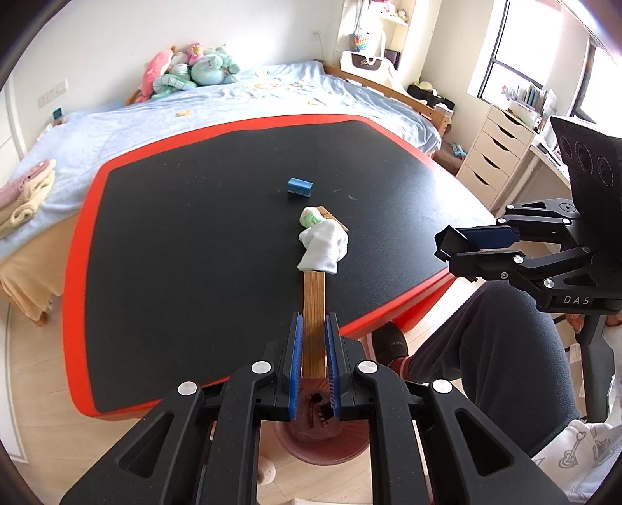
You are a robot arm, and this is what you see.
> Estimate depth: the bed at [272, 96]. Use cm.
82.9
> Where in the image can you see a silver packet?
Not in this picture.
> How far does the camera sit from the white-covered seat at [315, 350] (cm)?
White-covered seat not visible.
